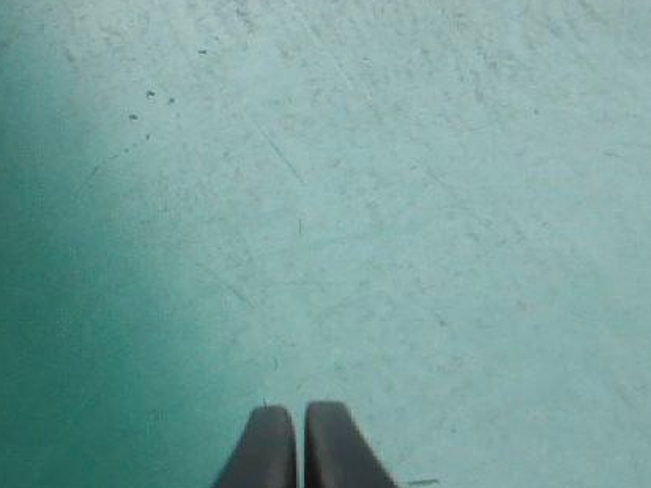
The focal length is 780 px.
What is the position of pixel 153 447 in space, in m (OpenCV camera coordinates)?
(-0.053, 0.063, 0.239)

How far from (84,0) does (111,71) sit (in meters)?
0.050

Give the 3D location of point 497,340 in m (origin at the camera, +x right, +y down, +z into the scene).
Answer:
(0.054, 0.030, 0.246)

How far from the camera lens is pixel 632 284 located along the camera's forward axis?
25.3cm

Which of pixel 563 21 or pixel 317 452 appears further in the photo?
pixel 563 21

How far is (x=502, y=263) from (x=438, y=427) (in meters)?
0.061

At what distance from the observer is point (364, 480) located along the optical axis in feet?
0.299

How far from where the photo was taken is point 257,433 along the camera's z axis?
0.340 ft

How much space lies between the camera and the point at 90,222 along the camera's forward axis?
0.942 feet

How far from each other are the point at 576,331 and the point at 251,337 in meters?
0.102

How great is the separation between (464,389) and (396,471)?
0.033 metres

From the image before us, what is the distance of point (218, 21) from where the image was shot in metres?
0.339

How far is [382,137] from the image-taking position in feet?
0.969

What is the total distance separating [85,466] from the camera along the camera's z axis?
237 millimetres

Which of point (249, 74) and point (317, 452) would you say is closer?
point (317, 452)

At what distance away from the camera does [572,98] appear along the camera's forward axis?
29.6 centimetres

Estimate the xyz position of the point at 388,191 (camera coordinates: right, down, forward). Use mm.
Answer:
(23, -19, 282)

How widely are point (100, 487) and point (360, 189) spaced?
0.133 m

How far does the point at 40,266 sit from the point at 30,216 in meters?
0.024

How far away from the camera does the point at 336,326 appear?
255 millimetres
